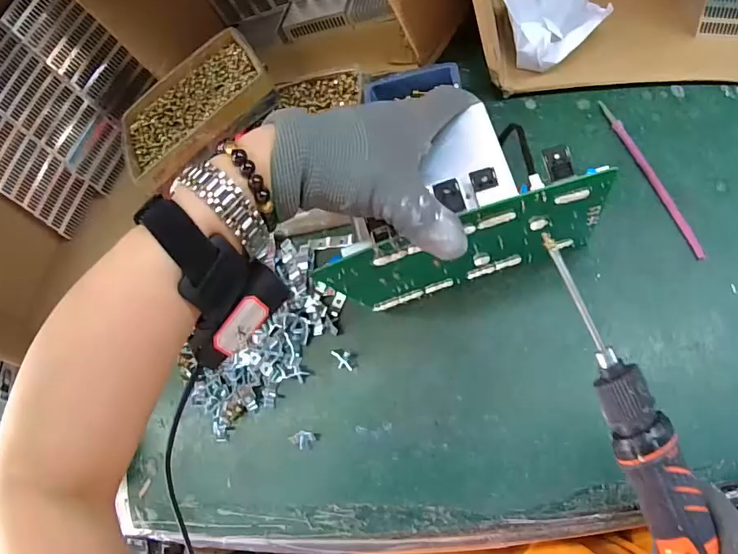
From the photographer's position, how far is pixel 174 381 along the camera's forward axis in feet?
1.645

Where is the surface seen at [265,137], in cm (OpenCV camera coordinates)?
(-5.6, -7.2, 25.0)

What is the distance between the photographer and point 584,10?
0.462m

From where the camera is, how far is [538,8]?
49.8 cm

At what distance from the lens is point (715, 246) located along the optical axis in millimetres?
356

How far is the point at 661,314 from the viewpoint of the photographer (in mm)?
360

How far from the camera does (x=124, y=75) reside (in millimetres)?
634

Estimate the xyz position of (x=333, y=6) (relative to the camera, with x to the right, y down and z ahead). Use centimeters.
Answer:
(-6.7, -34.9, 58.5)

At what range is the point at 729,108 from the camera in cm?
39.4

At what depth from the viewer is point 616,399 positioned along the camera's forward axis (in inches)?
9.91

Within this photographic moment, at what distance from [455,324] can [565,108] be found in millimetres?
245

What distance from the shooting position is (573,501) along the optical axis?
335 millimetres

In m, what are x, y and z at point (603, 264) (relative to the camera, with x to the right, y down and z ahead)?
(0.197, -0.014, 0.391)
